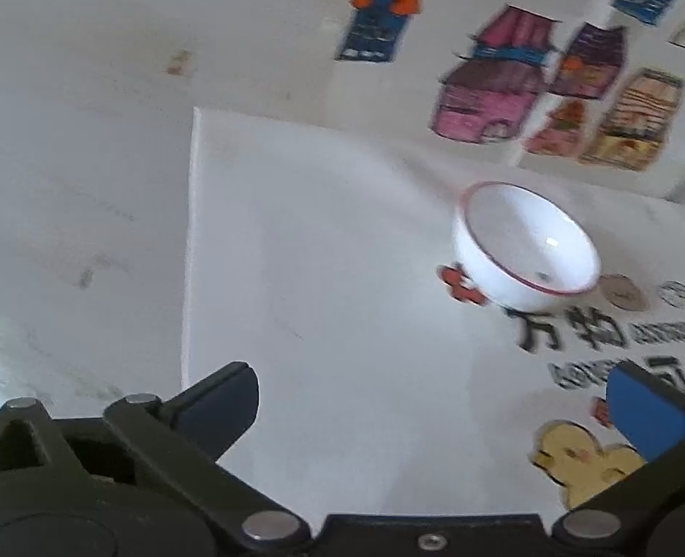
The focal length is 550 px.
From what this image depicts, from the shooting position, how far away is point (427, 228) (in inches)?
12.82

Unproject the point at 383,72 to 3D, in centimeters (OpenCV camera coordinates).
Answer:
(2.5, -13.6, 34.4)

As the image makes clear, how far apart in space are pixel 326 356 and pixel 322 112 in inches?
7.37

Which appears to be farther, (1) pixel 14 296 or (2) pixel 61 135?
(1) pixel 14 296

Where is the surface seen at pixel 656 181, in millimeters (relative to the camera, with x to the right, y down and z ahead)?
(291, -88, 445)

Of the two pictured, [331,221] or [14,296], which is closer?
[331,221]

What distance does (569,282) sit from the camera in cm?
29.6

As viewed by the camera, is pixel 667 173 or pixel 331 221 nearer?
pixel 331 221

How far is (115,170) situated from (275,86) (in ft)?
0.441

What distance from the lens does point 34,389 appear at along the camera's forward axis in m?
0.556

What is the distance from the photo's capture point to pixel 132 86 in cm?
32.4

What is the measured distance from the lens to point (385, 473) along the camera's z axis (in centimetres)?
21.1

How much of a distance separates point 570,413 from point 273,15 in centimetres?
28.3

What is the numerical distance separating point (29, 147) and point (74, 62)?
0.259 feet

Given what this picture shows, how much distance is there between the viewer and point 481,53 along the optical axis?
0.340 metres

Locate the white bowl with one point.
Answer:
(525, 248)

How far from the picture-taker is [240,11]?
299mm

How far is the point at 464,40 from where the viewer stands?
332 mm
